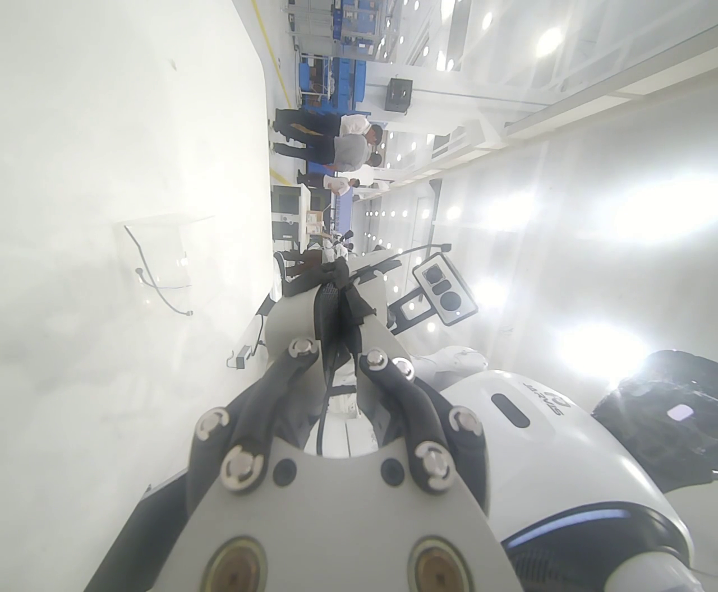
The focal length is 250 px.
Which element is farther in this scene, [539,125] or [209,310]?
[539,125]

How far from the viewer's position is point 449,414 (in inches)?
2.97

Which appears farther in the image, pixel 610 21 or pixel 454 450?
pixel 610 21

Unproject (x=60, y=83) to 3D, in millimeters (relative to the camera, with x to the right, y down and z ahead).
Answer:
(-187, -138, 164)

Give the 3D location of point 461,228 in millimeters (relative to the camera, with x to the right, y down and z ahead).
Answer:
(2501, -1415, 5397)

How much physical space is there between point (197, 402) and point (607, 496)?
1.746 ft

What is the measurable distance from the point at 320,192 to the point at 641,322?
437.3cm

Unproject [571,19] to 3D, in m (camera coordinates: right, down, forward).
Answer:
(2.967, -3.609, 3.285)

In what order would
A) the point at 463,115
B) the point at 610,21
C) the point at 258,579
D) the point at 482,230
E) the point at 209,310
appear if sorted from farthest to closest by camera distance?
the point at 482,230, the point at 463,115, the point at 610,21, the point at 209,310, the point at 258,579

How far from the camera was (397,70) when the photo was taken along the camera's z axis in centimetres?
387.7

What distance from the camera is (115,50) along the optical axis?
205 millimetres

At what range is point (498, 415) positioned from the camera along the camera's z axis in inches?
15.82

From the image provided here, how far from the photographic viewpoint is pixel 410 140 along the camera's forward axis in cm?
575.4

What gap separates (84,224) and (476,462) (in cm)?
26.9

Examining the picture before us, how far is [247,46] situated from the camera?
1.641 ft

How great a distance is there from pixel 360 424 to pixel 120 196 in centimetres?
43.5

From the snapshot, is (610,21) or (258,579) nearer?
(258,579)

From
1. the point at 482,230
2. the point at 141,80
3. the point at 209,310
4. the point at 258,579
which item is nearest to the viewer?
the point at 258,579

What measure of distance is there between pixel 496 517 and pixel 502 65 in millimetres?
5723

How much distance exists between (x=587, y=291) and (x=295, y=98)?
17.745ft

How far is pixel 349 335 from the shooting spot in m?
0.120

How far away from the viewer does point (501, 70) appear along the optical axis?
392.4 centimetres

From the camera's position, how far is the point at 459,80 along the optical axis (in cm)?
389.6
